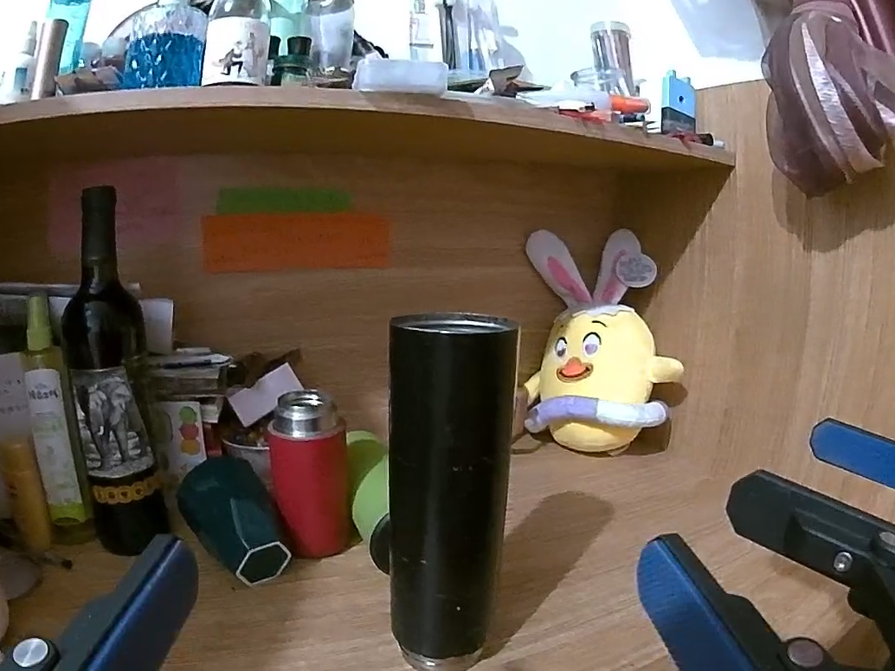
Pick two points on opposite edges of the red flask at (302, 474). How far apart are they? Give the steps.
True size: about 6.0 cm
Edges: (270, 477), (348, 472)
Apparent size = sqrt((348 - 270)^2 + (477 - 472)^2) = 78 px
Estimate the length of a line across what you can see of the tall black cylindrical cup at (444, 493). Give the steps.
True size: about 5.9 cm
Edges: (389, 492), (506, 496)
Apparent size = sqrt((506 - 389)^2 + (496 - 492)^2) = 117 px
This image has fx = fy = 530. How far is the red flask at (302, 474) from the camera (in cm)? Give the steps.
Depth = focal length * true size / apparent size = 530 * 6.0 / 78 = 40.8 cm
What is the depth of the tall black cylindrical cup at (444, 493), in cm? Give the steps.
Depth = focal length * true size / apparent size = 530 * 5.9 / 117 = 26.7 cm
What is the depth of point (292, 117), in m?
0.353
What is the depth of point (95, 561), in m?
0.371
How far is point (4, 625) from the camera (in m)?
0.258
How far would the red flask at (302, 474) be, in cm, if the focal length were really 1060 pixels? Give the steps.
Depth = focal length * true size / apparent size = 1060 * 6.0 / 78 = 81.5 cm
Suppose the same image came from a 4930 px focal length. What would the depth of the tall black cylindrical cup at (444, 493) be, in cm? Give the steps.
Depth = focal length * true size / apparent size = 4930 * 5.9 / 117 = 248.6 cm
